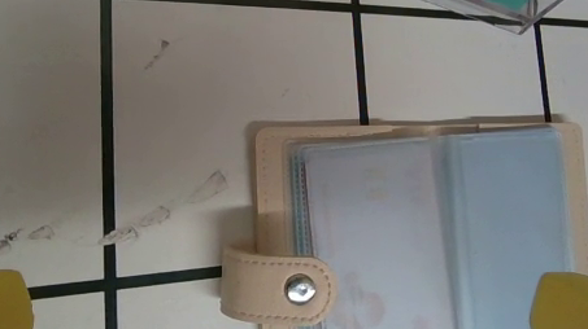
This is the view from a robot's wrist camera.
- up-down alignment to the card holder located at (393, 297), tool frame: 7.8 cm down.
- lateral move to align with the card holder located at (393, 297): 4.4 cm right.
- the tan strap distance along gripper axis: 5.1 cm.
